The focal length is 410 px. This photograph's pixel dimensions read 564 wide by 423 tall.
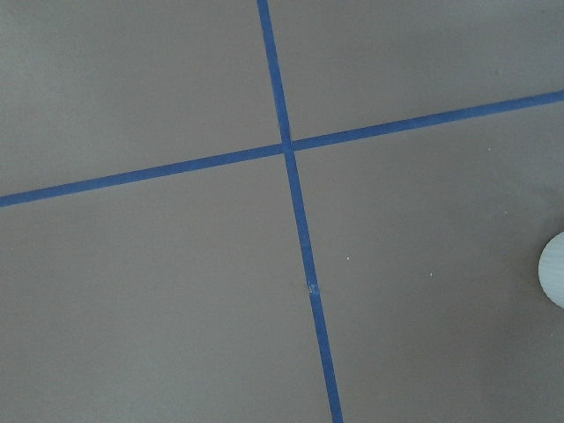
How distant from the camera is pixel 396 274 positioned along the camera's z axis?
1.269 ft

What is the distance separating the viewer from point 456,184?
15.21 inches

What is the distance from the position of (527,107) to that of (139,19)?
1.241ft

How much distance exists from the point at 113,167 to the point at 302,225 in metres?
0.190

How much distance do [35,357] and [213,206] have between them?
22.4 centimetres

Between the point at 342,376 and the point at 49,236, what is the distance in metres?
0.309

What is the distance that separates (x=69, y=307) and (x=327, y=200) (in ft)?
0.876

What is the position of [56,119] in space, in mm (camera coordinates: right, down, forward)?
(-218, -91, 395)

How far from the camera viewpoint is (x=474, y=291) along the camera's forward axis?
0.385 m

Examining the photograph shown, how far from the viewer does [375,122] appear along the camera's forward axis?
1.275 feet

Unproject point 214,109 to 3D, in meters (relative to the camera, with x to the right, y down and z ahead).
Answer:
(-0.065, -0.100, 0.392)

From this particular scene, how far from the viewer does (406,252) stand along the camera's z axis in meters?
0.387

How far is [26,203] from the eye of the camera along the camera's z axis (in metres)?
0.394

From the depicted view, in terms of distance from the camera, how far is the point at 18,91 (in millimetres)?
396

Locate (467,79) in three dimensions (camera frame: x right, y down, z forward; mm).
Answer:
(175, -127, 387)

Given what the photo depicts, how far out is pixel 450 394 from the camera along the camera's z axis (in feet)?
1.260

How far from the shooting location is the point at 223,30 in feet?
1.286

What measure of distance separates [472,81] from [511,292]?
7.95 inches
